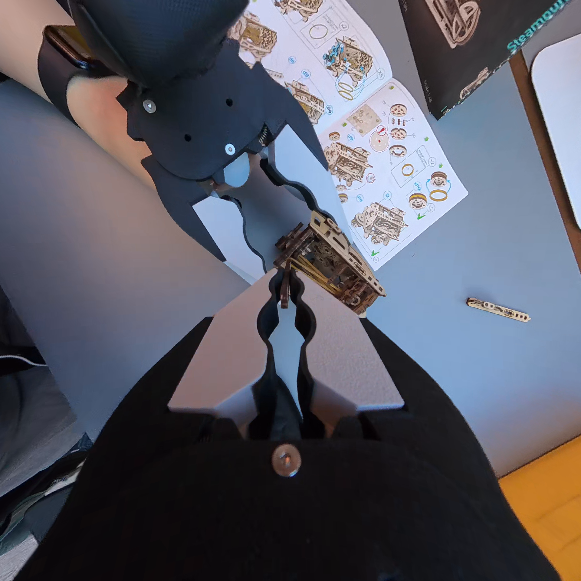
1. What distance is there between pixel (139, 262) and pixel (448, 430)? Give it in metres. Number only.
0.271
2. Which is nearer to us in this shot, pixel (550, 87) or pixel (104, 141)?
pixel (104, 141)
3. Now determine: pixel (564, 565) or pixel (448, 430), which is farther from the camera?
pixel (564, 565)
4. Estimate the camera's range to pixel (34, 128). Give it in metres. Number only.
0.226
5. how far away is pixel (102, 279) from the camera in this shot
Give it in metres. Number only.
0.240
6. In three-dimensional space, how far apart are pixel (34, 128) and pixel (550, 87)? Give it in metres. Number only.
0.545
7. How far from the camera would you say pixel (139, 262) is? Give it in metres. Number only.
0.243
